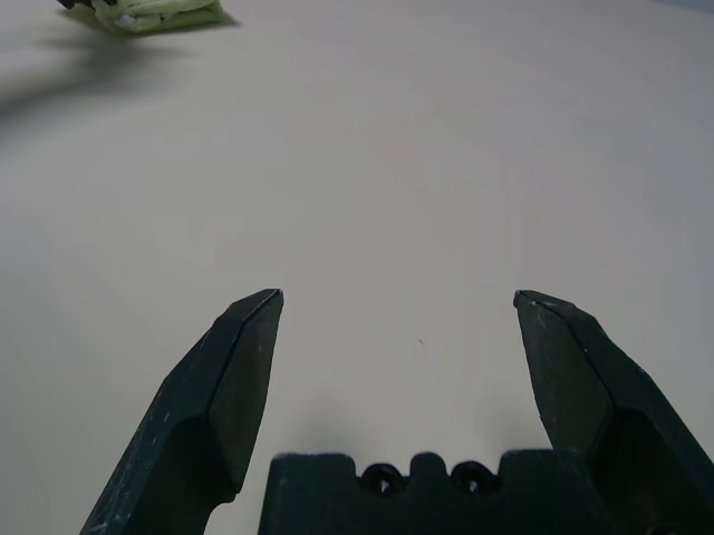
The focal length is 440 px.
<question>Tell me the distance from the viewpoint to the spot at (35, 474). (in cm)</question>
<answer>15.3 cm.</answer>
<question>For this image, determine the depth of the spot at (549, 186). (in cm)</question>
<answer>33.1 cm.</answer>
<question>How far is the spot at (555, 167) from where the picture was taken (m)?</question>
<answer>0.353 m.</answer>
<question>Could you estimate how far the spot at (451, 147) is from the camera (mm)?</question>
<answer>354 mm.</answer>
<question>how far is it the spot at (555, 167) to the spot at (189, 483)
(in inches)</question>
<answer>14.1 in.</answer>
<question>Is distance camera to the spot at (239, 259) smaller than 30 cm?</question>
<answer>Yes.</answer>
